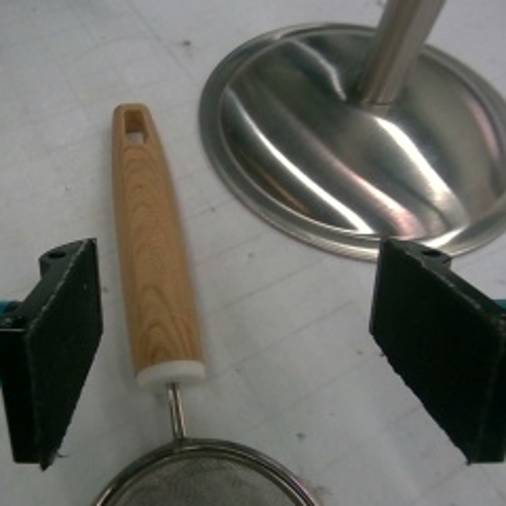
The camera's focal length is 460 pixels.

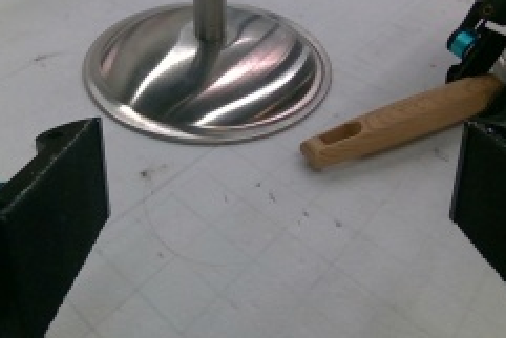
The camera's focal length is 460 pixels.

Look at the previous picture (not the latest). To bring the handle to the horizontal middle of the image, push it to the right.
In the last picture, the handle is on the right.
